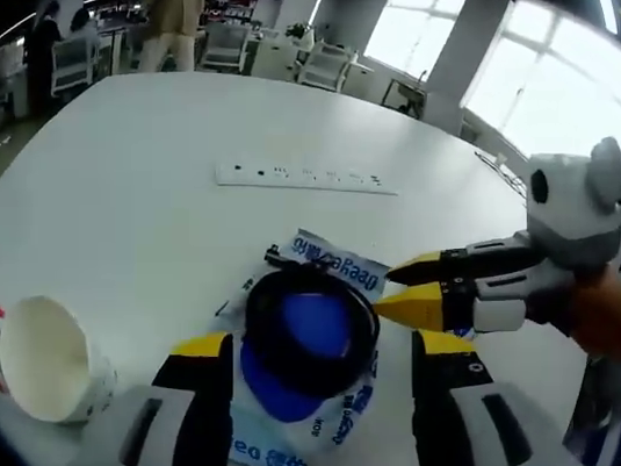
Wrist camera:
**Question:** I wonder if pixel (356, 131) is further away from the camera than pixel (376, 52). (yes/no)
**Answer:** No

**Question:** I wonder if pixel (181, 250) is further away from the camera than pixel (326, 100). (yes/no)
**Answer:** No

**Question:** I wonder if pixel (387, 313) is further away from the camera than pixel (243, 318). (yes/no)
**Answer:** No

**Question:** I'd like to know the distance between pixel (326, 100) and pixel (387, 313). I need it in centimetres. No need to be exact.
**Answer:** Approximately 72 centimeters

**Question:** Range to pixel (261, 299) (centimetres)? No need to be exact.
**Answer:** Approximately 18 centimeters

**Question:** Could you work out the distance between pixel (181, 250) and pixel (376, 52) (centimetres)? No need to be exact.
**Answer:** Approximately 422 centimeters

